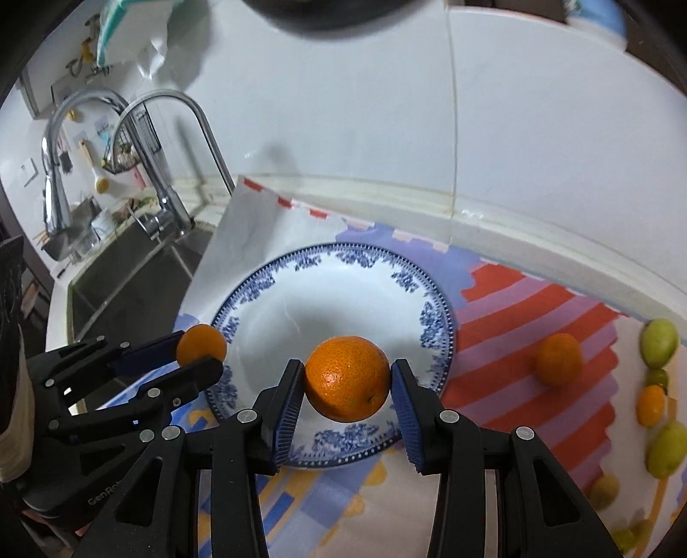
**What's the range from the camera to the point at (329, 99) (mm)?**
218 mm

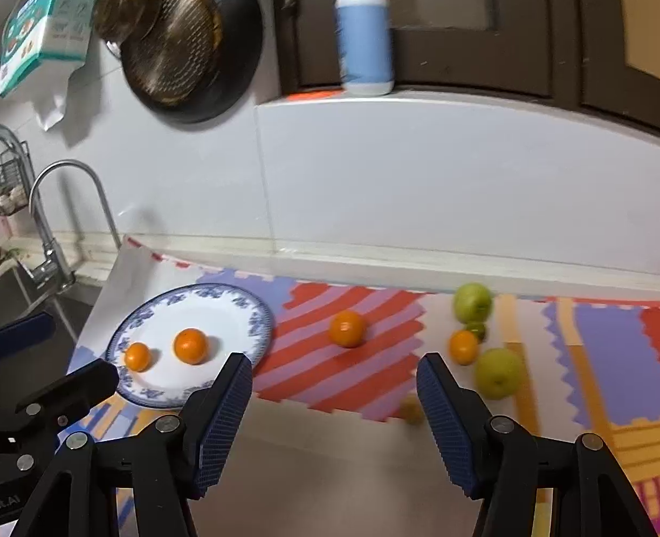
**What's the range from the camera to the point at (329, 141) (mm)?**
367 mm

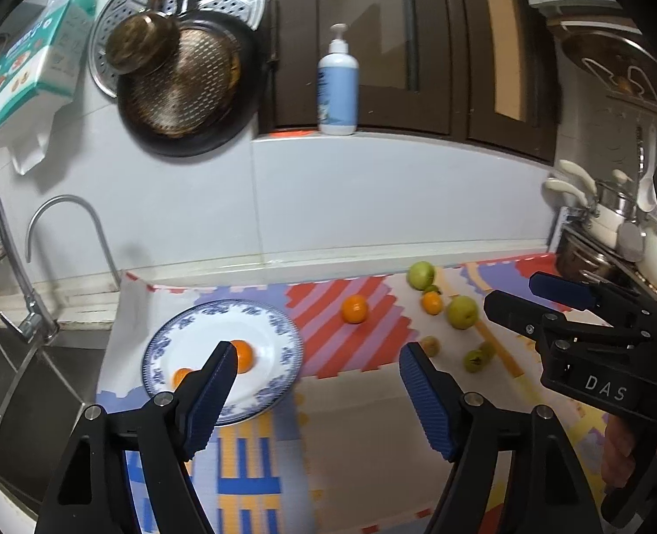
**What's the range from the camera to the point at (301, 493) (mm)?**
177 mm

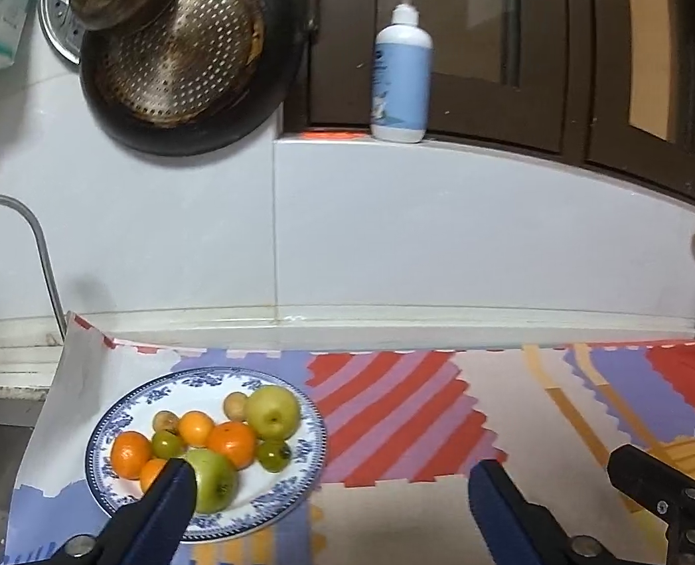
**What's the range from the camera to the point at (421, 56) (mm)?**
378 mm

